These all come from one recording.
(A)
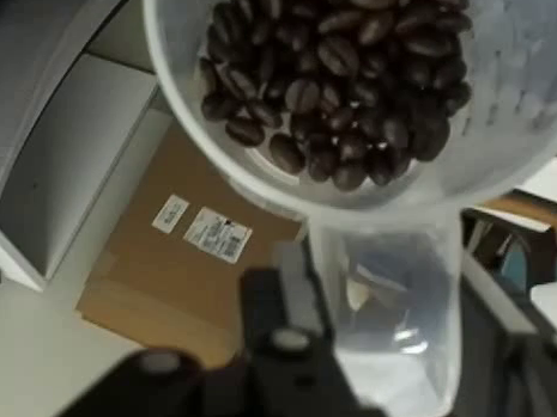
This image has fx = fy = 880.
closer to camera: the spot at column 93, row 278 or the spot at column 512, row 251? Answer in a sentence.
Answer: When the spot at column 93, row 278 and the spot at column 512, row 251 are compared by distance to the camera, the closer is the spot at column 512, row 251.
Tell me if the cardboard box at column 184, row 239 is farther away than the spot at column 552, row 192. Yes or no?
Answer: yes
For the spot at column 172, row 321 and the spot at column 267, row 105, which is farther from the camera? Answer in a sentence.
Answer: Ranking the spot at column 172, row 321 and the spot at column 267, row 105 by depth, the farther comes out as the spot at column 172, row 321.
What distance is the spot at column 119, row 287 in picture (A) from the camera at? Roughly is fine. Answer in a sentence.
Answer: Looking through the camera, the spot at column 119, row 287 in picture (A) is about 255 centimeters away.
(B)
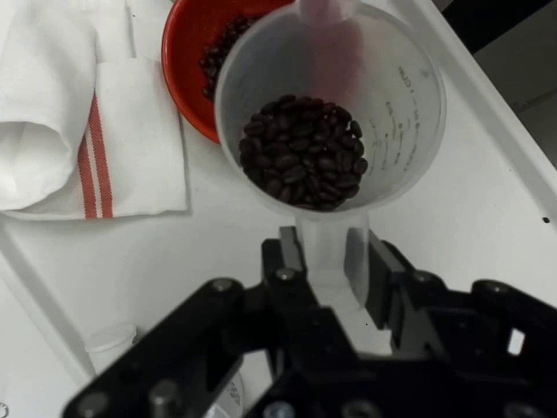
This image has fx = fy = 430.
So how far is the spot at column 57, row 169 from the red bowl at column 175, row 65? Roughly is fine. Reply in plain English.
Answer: Straight-line distance, the spot at column 57, row 169 to the red bowl at column 175, row 65: 13 centimeters.
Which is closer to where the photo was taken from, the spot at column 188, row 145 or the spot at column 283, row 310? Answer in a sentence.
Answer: Of the spot at column 283, row 310 and the spot at column 188, row 145, the one nearer the lens is the spot at column 283, row 310.
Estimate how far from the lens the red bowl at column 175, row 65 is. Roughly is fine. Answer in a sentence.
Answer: The red bowl at column 175, row 65 appears at a camera distance of 36 centimeters.
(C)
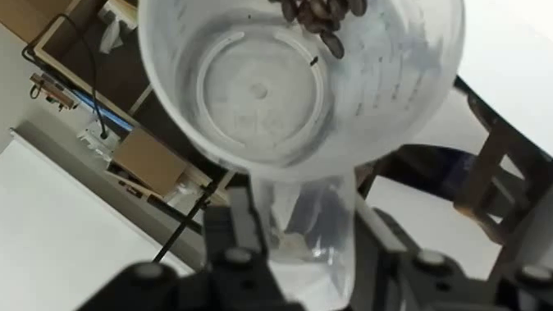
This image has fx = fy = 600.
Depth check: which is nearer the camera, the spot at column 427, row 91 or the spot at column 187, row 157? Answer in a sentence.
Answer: Measured from the camera, the closer of the spot at column 427, row 91 and the spot at column 187, row 157 is the spot at column 427, row 91.
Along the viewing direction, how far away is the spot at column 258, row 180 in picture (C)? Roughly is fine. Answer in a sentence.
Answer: The z-distance from the camera to the spot at column 258, row 180 in picture (C) is 16 centimeters.
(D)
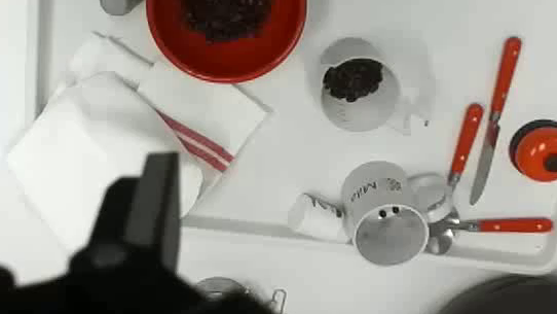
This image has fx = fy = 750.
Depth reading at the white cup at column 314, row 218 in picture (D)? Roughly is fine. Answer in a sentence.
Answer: In camera coordinates, the white cup at column 314, row 218 in picture (D) has a depth of 91 centimeters.
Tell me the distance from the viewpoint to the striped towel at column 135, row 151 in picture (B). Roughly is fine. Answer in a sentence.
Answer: Relative to the camera, the striped towel at column 135, row 151 in picture (B) sits at a depth of 38 centimeters.
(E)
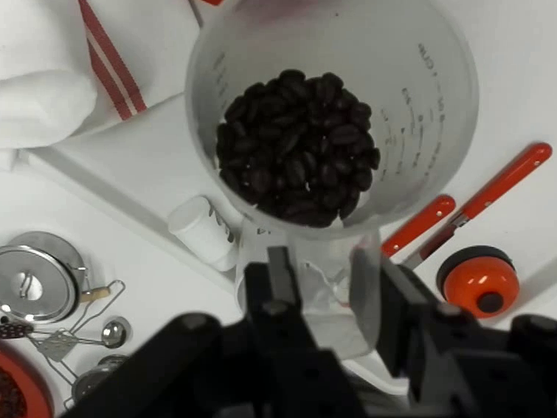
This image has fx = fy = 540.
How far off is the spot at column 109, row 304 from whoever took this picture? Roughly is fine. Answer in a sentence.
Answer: The estimated depth of the spot at column 109, row 304 from the camera is 58 centimeters.
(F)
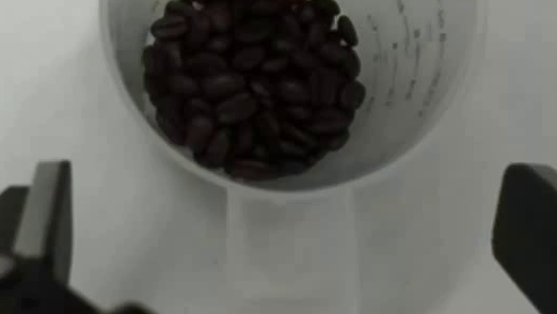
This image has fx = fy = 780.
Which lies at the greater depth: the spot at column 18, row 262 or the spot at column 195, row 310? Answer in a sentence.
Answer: Between the spot at column 18, row 262 and the spot at column 195, row 310, the one lying at greater depth is the spot at column 195, row 310.
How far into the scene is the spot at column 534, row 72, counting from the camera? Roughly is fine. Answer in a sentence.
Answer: The range from the camera to the spot at column 534, row 72 is 27 centimeters.
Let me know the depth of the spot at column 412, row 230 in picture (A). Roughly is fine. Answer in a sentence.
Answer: The distance between the lens and the spot at column 412, row 230 in picture (A) is 16 centimeters.
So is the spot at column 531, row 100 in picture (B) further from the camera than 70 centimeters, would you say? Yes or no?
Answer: yes
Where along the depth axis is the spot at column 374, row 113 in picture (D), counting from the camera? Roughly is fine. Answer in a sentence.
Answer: The spot at column 374, row 113 in picture (D) is at a depth of 87 centimeters.
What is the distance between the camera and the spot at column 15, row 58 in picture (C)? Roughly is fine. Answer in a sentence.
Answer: In camera coordinates, the spot at column 15, row 58 in picture (C) has a depth of 235 centimeters.
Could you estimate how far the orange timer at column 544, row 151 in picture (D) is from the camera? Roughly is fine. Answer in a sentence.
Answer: From the lens, the orange timer at column 544, row 151 in picture (D) is about 83 centimeters away.
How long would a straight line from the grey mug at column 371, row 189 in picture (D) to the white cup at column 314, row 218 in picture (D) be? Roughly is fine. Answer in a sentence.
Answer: distance from the grey mug at column 371, row 189 in picture (D) to the white cup at column 314, row 218 in picture (D) is roughly 8 centimeters
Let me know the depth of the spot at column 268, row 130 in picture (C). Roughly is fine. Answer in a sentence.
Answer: The spot at column 268, row 130 in picture (C) appears at a camera distance of 18 centimeters.
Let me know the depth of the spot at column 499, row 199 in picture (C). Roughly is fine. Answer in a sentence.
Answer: The distance from the camera to the spot at column 499, row 199 in picture (C) is 145 centimeters.
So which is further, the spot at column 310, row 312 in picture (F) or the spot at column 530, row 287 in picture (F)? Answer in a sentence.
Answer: Of the spot at column 310, row 312 in picture (F) and the spot at column 530, row 287 in picture (F), the one sitting further away is the spot at column 310, row 312 in picture (F).
